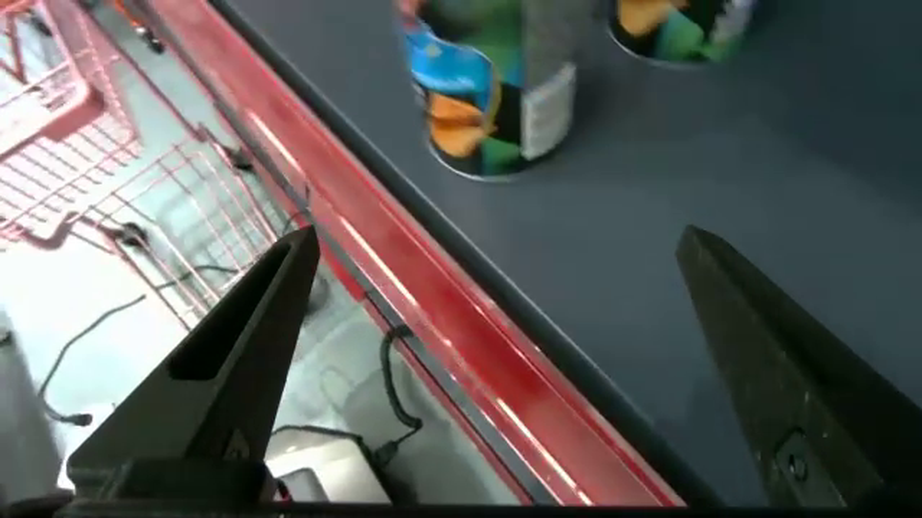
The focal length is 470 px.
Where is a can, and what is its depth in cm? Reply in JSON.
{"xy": [491, 48], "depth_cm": 13.8}
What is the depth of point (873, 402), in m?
0.07
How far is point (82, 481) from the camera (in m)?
0.06
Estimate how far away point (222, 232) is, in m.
1.31
